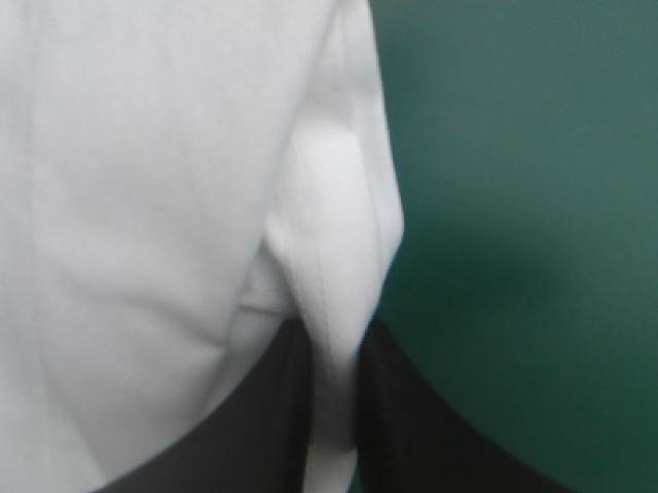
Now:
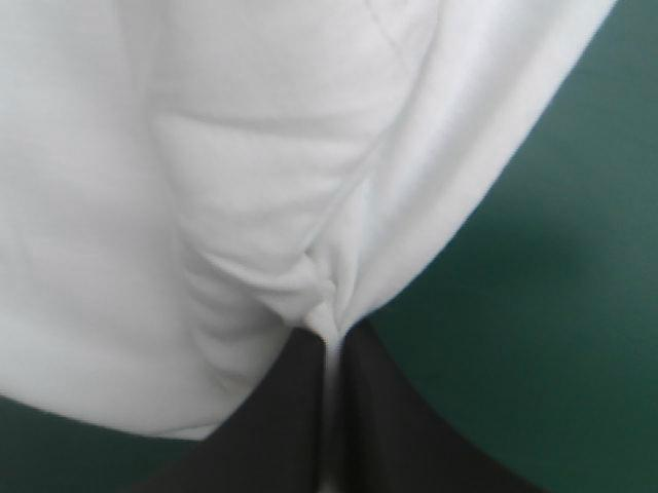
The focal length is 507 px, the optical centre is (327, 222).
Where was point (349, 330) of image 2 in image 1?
on the gripper
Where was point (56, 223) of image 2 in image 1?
out of view
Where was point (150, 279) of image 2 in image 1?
out of view
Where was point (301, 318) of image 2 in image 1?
moved
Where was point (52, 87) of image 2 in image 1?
out of view
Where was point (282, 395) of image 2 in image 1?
on the gripper
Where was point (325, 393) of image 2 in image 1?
on the gripper
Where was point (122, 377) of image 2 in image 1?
out of view
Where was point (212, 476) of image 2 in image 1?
on the gripper
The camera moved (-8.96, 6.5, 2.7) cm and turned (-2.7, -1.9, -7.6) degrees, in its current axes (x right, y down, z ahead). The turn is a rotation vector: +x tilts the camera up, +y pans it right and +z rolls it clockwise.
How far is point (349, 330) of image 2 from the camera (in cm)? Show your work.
Same point in image 1: it moves with the camera, so can't triangulate
Estimated depth ≈ 11.1 cm
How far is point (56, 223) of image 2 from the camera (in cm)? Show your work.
Same point in image 1: out of view, so can't triangulate
Estimated depth ≈ 12.3 cm
